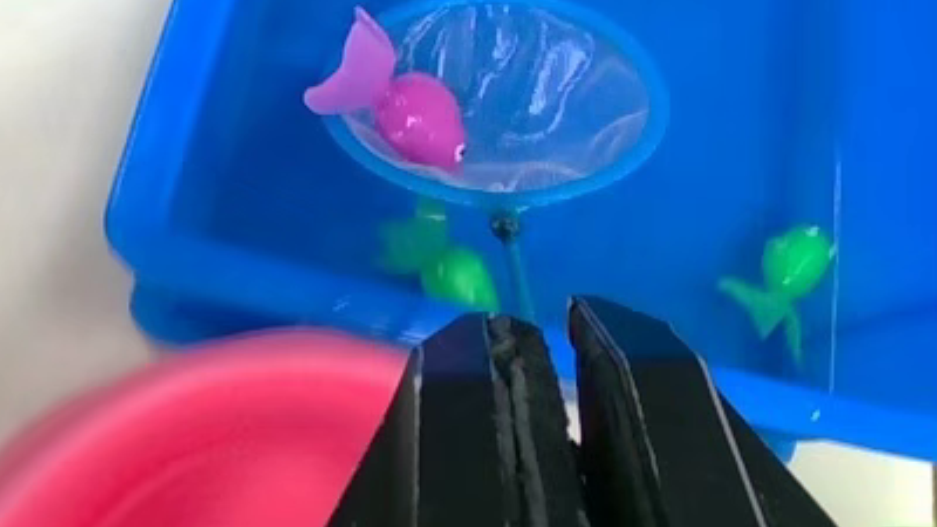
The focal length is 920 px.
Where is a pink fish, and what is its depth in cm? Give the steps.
Location: (415, 118)
Endpoints: (341, 62), (465, 142)
Size in pixels = √((465 − 341)² + (142 − 62)²) = 148 px
Actual size ≈ 3.6 cm
Distance from the camera = focal length × actual size / size in pixels = 920 × 3.6 / 148 = 22.4 cm
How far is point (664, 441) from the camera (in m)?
0.07
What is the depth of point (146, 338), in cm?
22.5
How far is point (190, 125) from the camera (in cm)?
18.4
